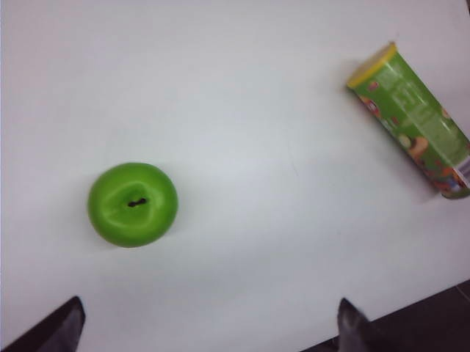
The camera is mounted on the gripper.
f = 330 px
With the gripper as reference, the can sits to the right.
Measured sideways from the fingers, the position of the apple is 0.088 metres to the left.
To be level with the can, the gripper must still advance 0.326 metres.
